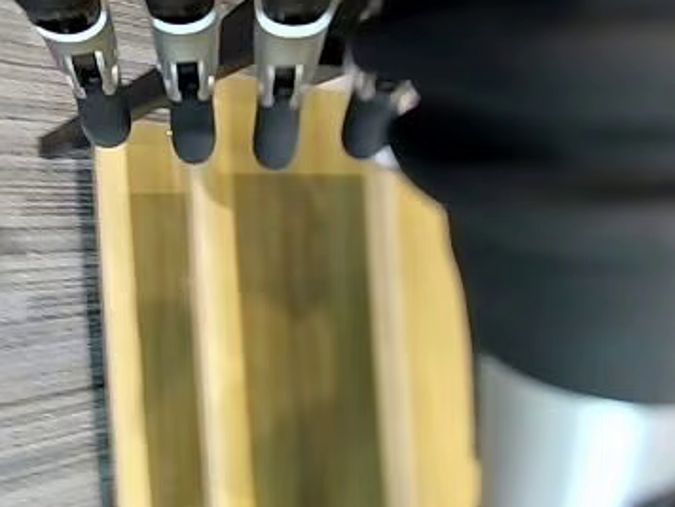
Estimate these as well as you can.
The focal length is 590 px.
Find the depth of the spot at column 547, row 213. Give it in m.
about 0.065 metres
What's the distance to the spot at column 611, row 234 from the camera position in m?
about 0.064 metres
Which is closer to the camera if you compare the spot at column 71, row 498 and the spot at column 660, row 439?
the spot at column 660, row 439
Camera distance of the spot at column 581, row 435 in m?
about 0.085 metres
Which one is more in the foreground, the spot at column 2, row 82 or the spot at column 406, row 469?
the spot at column 406, row 469
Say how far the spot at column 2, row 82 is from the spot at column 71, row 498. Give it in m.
about 0.450 metres
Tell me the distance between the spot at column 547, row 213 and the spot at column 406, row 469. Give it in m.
about 0.268 metres
